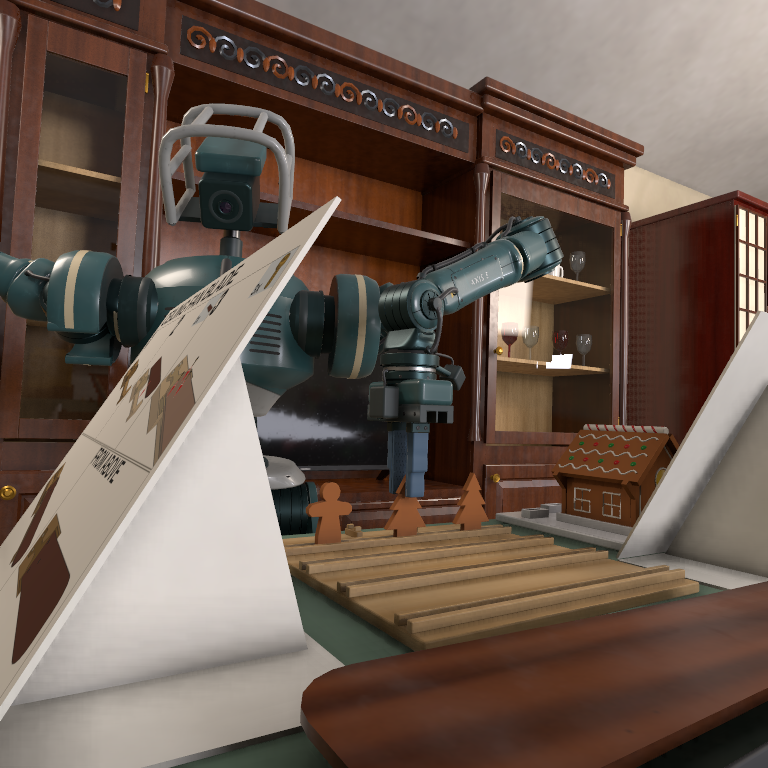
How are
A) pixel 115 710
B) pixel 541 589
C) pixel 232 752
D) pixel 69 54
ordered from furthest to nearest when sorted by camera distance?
pixel 69 54, pixel 541 589, pixel 115 710, pixel 232 752

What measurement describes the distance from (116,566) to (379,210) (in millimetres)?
2348

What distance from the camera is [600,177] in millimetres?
2649

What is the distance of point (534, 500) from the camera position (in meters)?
2.346

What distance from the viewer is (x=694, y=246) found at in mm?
3053

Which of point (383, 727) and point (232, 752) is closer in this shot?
point (383, 727)

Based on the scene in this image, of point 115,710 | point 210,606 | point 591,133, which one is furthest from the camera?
point 591,133

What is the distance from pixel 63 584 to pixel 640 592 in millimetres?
447

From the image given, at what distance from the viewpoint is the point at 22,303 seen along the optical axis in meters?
0.881

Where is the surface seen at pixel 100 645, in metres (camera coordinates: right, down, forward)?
(-0.151, 0.139, 0.308)

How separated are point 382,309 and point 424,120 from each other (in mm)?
1757

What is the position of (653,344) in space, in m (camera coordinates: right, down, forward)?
(1.502, -0.220, 3.220)

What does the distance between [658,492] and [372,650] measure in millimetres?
388

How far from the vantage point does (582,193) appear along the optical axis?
2.550m

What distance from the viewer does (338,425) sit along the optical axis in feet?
7.118

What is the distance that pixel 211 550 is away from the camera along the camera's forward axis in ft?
1.114

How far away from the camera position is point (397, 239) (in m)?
2.219

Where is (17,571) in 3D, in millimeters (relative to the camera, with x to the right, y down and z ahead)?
(-243, 124, 382)

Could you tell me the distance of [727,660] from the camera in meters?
0.305

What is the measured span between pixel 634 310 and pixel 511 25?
5.463ft

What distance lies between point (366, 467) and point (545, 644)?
1.924m

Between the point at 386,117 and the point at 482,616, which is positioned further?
the point at 386,117

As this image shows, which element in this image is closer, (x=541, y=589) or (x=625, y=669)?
(x=625, y=669)
